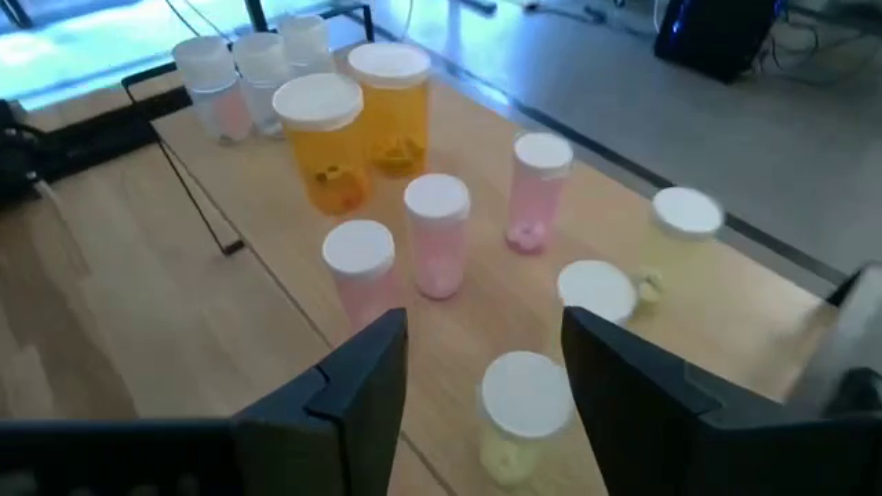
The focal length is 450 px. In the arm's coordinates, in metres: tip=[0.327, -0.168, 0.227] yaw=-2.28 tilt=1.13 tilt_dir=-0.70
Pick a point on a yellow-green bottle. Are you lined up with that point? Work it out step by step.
Yellow-green bottle: pixel (524, 405)
Spot straight below the gripper: (488, 383)
Error right in the picture ≈ 0.009 m
Error up in the picture ≈ -0.006 m
Picture right, in the arm's axes = (cos(yaw), sin(yaw)) = (cos(-2.28), sin(-2.28)) = (-0.651, -0.759)
Picture up, in the arm's axes = (-sin(yaw), cos(yaw)) = (0.759, -0.651)
Move = error right * picture right + error up * picture up = 0.009 * (-0.651, -0.759) + (-0.006) * (0.759, -0.651) = (-0.010, -0.003) m
Goal = tip + move = (0.327, -0.168) + (-0.010, -0.003) = (0.317, -0.171) m
Length of the move = sqrt((-0.010)^2 + (-0.003)^2) = 0.010 m
Lined up (within 0.02 m)? 0.010 < 0.02, so yes
